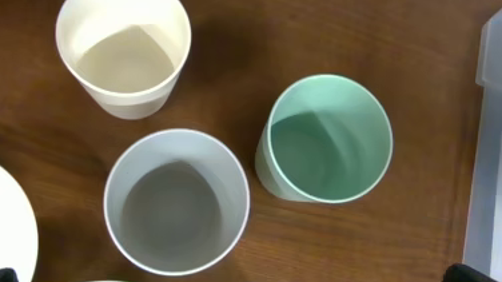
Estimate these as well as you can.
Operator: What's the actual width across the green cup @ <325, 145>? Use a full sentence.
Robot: A gripper closing on the green cup @ <325, 145> needs an opening of about 8 cm.
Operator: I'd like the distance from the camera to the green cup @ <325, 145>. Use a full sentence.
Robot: In this image, the depth of the green cup @ <325, 145> is roughly 33 cm.
